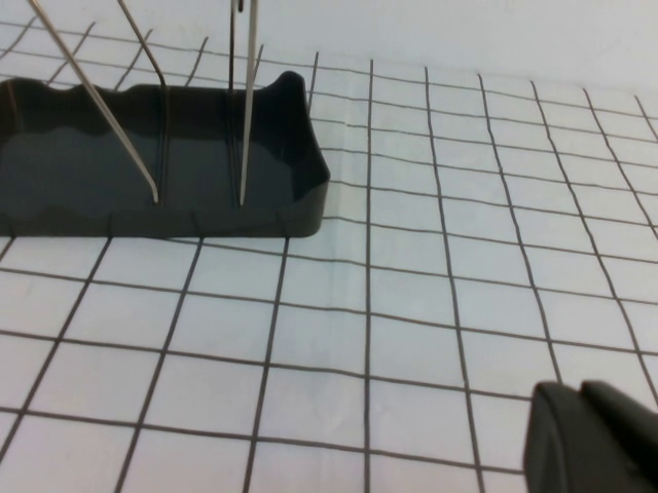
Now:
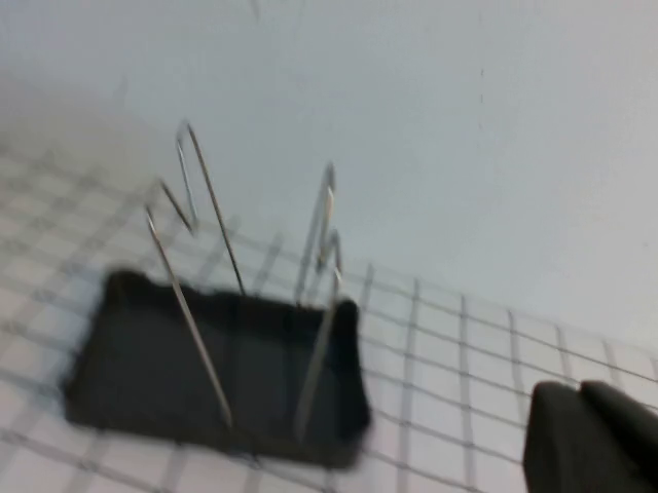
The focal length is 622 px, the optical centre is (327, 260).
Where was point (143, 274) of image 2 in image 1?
[40, 80]
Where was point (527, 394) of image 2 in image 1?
[505, 146]
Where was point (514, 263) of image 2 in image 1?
[475, 13]
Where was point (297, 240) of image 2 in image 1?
[226, 35]
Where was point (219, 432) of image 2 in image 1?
[155, 217]
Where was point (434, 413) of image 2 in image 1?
[402, 176]
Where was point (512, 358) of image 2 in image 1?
[485, 117]
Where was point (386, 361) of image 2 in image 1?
[342, 135]
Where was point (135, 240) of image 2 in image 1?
[33, 55]
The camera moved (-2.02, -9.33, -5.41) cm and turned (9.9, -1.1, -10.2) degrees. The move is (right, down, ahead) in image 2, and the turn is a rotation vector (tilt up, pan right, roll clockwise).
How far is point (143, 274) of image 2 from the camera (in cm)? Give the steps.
Same point in image 1: (40, 80)
Lens distortion: small
Corrected for the turn = (40, 80) rotated by (-9.9, 1.1, 10.2) degrees = (91, 148)
Shift in y = 148 − 274 = -126 px
Pixels from centre = 148 − 260 = -112 px
Depth = (focal length × move down − pixels from centre × move ahead) ÷ shift = (622 × (-9.33) − (-112) × (-5.41)) ÷ (-126) = (-5803.26 − 605.92) ÷ (-126) = -6409.18 ÷ (-126) = 50.9 cm
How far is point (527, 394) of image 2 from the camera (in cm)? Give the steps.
Same point in image 1: (505, 146)
Lens distortion: small
Corrected for the turn = (505, 146) rotated by (-9.9, 1.1, 10.2) degrees = (524, 288)
Shift in y = 288 − 394 = -106 px
Pixels from centre = 288 − 260 = 28 px
Depth = (focal length × move down − pixels from centre × move ahead) ÷ shift = (622 × (-9.33) − 28 × (-5.41)) ÷ (-106) = (-5803.26 − (-151.48)) ÷ (-106) = -5651.78 ÷ (-106) = 53.3 cm
